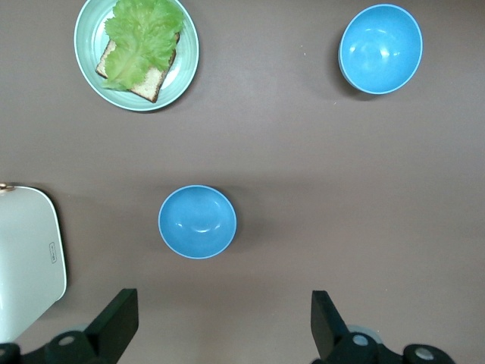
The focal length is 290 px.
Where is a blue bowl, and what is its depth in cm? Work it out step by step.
Location: (381, 43)
Endpoints: (342, 36), (419, 62)
Apparent size = √((419 − 342)² + (62 − 36)²) = 81 px
Physical size ≈ 13.0 cm
Depth = focal length × physical size / apparent size = 290 × 13.0 / 81 = 46.5 cm
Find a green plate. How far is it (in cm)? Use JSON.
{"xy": [92, 39], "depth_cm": 47.4}
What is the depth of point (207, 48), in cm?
49.4
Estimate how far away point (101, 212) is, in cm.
54.8
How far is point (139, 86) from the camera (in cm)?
48.5
